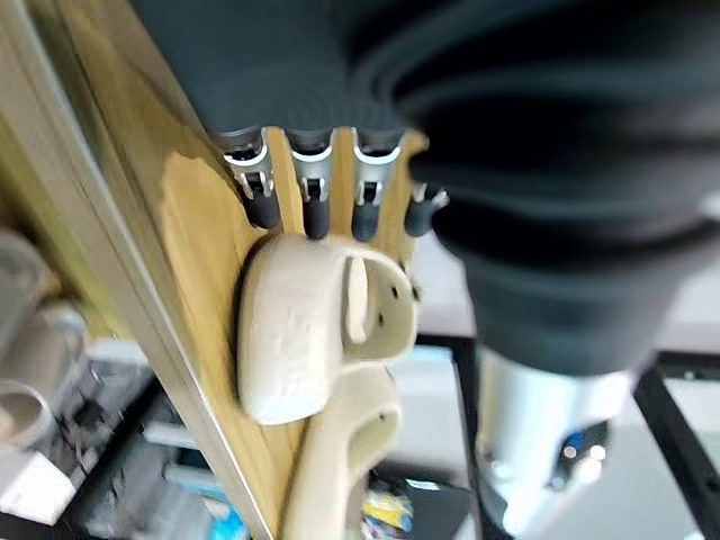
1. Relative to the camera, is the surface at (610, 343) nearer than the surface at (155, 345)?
Yes.
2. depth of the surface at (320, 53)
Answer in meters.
0.062 m.
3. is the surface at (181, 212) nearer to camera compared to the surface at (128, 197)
No.
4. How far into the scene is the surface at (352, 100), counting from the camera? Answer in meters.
0.073 m.
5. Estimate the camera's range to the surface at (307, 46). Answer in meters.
0.061 m.
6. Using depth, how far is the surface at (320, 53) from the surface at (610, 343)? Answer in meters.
0.074 m.
